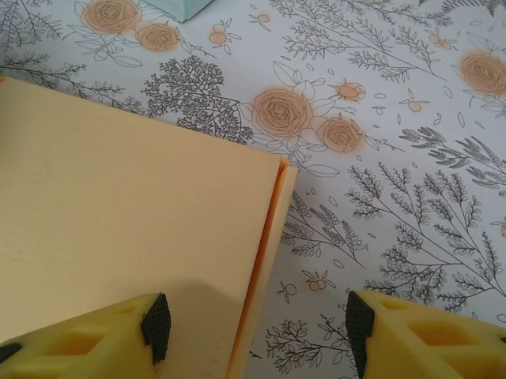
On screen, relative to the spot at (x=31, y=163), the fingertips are lower.
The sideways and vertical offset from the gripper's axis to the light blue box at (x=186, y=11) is 4.9 centimetres to the left and 9.5 centimetres up.
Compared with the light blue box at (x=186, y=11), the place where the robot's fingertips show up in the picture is lower.
